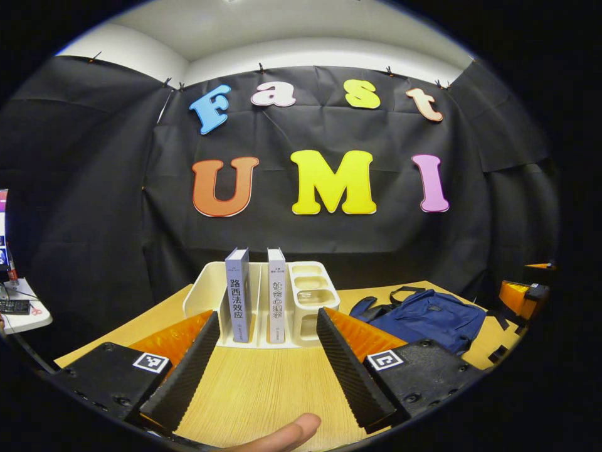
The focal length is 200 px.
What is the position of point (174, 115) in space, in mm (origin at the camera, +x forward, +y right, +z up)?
(740, -639, 682)

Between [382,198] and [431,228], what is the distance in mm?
273

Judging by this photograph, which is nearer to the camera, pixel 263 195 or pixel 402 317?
pixel 402 317

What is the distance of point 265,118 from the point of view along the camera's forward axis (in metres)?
0.77

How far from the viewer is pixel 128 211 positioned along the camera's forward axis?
62.5cm

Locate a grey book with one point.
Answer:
(237,294)

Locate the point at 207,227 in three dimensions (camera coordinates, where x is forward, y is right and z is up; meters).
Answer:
(0.741, -0.376, -0.006)

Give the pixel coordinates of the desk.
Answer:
(259, 389)

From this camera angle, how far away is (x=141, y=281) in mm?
657

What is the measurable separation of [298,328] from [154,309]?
0.46 m

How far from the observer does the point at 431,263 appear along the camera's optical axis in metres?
0.75

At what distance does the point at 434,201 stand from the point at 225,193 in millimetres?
863

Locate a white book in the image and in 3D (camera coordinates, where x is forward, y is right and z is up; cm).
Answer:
(276, 294), at (37.1, -4.5, -15.3)

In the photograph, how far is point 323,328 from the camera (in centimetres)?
12.9

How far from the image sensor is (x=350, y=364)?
0.243ft

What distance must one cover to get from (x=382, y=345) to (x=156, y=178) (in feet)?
3.25

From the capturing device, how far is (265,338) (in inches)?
15.33

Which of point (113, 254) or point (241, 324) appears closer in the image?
point (241, 324)

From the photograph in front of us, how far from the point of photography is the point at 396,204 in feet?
2.36

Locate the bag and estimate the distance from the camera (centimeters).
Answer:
(426,317), 34.0 centimeters

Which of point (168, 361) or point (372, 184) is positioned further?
point (372, 184)
